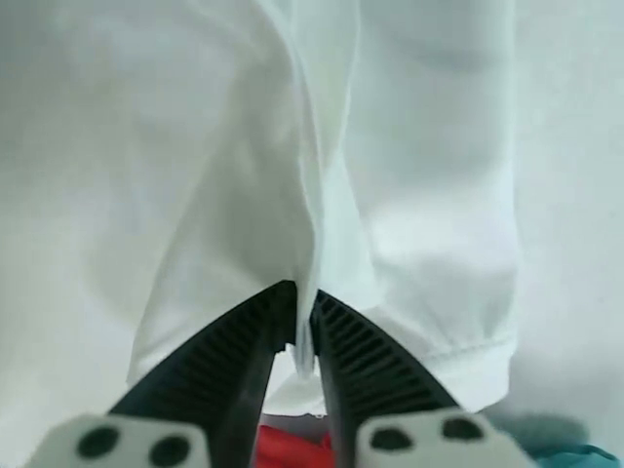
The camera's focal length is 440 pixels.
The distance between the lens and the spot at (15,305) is 0.154 m.
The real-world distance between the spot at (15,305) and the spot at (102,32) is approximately 0.099 m.
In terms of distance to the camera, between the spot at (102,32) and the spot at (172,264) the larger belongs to the spot at (172,264).
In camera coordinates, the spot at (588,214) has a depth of 0.148 m.
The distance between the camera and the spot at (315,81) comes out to 0.126 m.
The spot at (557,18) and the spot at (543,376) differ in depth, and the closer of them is the spot at (557,18).
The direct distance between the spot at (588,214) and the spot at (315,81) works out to 0.101 m.
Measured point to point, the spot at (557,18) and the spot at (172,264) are 0.138 m apart.
